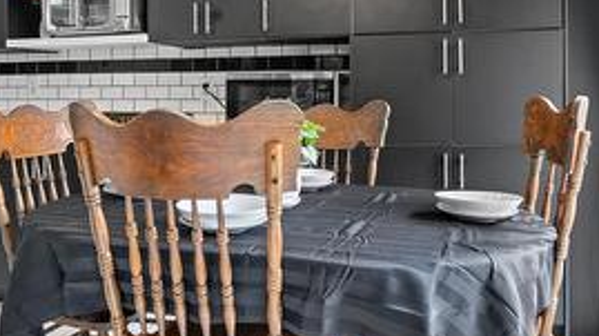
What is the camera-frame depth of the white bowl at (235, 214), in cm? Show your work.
Edges: (178, 220), (266, 208)
Actual size parallel to the image plane: about 21.7 cm
Apparent size = sqrt((266 - 178)^2 + (220 - 208)^2) = 89 px
Focal length: about 630 px
Distance from the camera = focal length * actual size / apparent size = 630 * 21.7 / 89 = 153.6 cm
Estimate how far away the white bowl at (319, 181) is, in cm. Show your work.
Edges: (299, 180), (335, 178)
Actual size parallel to the image plane: about 12.0 cm
Apparent size = sqrt((335 - 299)^2 + (180 - 178)^2) = 36 px
Distance from the camera = focal length * actual size / apparent size = 630 * 12.0 / 36 = 210.0 cm
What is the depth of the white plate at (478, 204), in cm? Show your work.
Edges: (434, 204), (521, 207)
Actual size parallel to the image plane: about 22.1 cm
Apparent size = sqrt((521 - 434)^2 + (207 - 204)^2) = 87 px
Distance from the camera = focal length * actual size / apparent size = 630 * 22.1 / 87 = 160.0 cm
